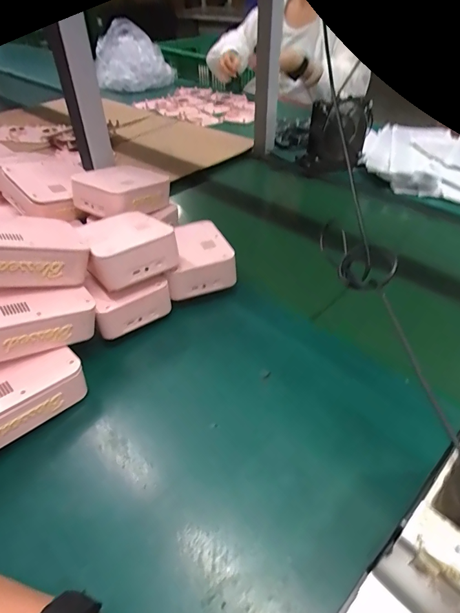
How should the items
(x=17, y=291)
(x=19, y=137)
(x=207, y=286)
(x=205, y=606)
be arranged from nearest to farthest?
(x=205, y=606)
(x=17, y=291)
(x=207, y=286)
(x=19, y=137)

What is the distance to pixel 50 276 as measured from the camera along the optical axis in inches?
15.79

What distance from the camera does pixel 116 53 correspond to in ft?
4.36

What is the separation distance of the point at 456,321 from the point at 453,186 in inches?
12.41

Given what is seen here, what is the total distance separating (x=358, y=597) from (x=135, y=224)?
416 mm

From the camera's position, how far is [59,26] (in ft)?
1.59

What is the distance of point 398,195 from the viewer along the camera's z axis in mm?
748

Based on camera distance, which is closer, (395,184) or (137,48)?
(395,184)

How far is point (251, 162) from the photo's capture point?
92.8 cm

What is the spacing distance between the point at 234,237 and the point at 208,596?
0.85 metres

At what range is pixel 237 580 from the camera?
29.2cm

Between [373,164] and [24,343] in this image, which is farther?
[373,164]

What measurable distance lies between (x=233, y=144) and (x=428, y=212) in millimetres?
583

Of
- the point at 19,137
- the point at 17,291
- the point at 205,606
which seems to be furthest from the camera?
the point at 19,137

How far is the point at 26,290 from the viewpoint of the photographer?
0.40m

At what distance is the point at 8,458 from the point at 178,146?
0.86m

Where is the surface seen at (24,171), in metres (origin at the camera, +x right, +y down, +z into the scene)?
(-0.308, -0.201, 0.566)

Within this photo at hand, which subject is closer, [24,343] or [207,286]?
[24,343]

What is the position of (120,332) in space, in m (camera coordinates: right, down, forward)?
(-0.133, 0.032, 0.461)

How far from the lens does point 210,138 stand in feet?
3.51

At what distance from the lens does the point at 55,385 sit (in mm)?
378

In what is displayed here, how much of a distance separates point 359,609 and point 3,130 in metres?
1.22

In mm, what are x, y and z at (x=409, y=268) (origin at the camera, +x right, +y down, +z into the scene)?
(407, -85, 857)
